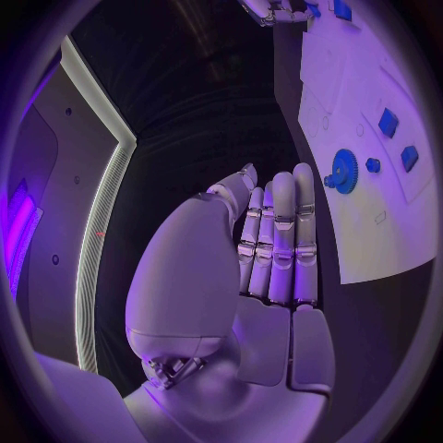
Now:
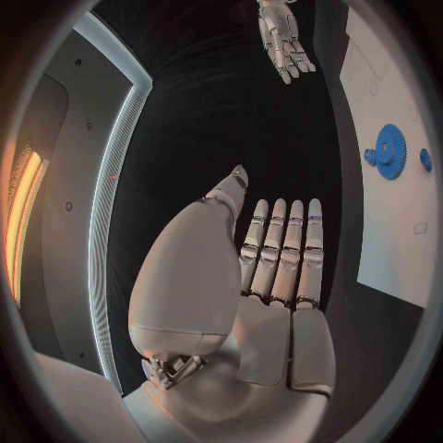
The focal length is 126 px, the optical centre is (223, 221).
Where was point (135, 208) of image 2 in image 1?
[122, 265]
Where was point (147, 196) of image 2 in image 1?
[134, 253]
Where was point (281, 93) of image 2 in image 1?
[251, 143]
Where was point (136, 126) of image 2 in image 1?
[121, 184]
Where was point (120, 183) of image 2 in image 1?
[106, 240]
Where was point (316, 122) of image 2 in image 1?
[285, 161]
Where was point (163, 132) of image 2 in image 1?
[148, 190]
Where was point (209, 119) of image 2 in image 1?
[190, 176]
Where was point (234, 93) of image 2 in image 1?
[211, 149]
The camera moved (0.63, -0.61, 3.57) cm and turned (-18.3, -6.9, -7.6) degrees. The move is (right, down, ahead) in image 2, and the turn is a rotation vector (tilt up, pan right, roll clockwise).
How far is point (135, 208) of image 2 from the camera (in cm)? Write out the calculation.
Same point in image 1: (122, 265)
Lens distortion: too large to triangulate
Estimated depth ≈ 88.2 cm
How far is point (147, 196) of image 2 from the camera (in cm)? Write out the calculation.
Same point in image 1: (134, 253)
Lens distortion: too large to triangulate
Estimated depth ≈ 84.6 cm
